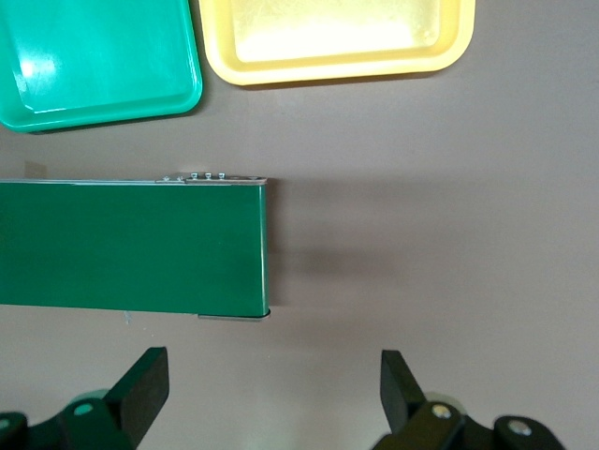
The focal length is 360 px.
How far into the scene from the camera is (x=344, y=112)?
400 mm

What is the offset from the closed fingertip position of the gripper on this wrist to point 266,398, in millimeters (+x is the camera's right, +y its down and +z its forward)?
(-41, 190, 360)

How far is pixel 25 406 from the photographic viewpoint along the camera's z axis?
1.877ft

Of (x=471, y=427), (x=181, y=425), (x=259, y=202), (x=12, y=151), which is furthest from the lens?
(x=181, y=425)

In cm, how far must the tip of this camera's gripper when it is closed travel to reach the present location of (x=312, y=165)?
28.8

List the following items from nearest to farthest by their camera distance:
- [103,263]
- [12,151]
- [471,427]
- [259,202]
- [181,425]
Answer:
[471,427] → [259,202] → [103,263] → [12,151] → [181,425]

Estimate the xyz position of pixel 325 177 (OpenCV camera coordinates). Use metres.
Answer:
(0.027, -0.057, 0.423)

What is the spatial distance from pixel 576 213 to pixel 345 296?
0.923 ft

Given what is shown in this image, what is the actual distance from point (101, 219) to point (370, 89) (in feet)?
1.056

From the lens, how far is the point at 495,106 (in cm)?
38.3

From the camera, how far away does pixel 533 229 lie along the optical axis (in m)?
0.416

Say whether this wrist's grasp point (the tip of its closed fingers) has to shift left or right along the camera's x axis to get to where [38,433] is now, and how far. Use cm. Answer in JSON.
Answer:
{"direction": "left", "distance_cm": 6.4}

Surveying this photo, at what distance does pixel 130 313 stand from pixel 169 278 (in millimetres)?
153

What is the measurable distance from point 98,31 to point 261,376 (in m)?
0.475

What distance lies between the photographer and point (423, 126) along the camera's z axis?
1.298ft

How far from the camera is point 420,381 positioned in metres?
0.490

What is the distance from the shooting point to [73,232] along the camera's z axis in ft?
1.296

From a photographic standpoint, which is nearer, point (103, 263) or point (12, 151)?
point (103, 263)

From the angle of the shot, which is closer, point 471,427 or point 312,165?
point 471,427

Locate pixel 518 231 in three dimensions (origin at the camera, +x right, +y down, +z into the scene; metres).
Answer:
(0.253, 0.005, 0.419)

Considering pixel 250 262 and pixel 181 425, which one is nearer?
pixel 250 262

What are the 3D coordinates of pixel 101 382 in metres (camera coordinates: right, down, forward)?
(-0.304, 0.236, 0.544)

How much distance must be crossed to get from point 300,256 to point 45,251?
29.3 cm

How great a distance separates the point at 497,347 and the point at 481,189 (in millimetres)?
211

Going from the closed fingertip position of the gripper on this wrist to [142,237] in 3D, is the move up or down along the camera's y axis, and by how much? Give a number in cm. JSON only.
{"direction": "up", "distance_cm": 4.8}

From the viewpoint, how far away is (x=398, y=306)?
1.511 feet

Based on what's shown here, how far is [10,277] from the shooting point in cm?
41.9
